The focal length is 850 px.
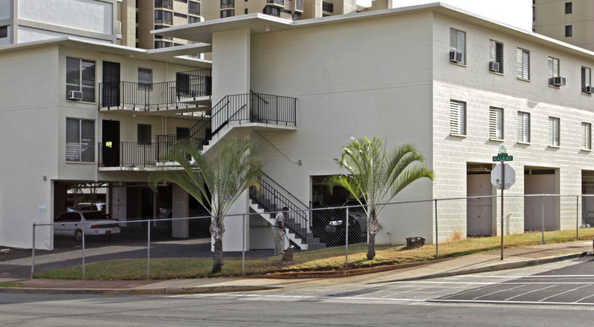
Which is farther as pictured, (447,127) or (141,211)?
(141,211)

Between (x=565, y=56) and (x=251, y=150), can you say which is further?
(x=565, y=56)

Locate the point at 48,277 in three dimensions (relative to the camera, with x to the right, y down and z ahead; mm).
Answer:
(-7512, 3449, 25932)

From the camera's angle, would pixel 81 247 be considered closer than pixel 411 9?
No

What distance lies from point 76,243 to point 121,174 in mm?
3836

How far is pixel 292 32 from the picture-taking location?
33221 millimetres

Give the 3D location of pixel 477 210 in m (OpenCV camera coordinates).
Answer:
(7.45, 1.93, 35.21)

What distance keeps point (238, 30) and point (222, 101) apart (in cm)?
282

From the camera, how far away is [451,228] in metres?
31.0

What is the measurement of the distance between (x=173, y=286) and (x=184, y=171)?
22.5ft

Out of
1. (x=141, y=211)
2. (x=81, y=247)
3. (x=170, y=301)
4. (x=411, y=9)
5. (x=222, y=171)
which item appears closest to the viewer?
(x=170, y=301)

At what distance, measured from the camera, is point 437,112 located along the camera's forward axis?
30274 mm

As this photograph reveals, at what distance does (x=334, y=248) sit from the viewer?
28.1 meters

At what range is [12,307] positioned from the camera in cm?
1847

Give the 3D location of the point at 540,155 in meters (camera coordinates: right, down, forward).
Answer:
(10.62, -0.36, 37.08)

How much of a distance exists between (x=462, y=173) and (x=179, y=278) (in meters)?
12.6

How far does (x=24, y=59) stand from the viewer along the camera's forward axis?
37.2 metres

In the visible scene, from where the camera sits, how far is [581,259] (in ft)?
85.7

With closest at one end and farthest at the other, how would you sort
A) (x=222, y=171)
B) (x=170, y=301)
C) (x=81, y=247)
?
(x=170, y=301), (x=222, y=171), (x=81, y=247)

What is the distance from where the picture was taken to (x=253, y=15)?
101ft

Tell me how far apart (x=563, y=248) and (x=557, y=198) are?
33.5ft

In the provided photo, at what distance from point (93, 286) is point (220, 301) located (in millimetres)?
5727

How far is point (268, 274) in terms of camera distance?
939 inches
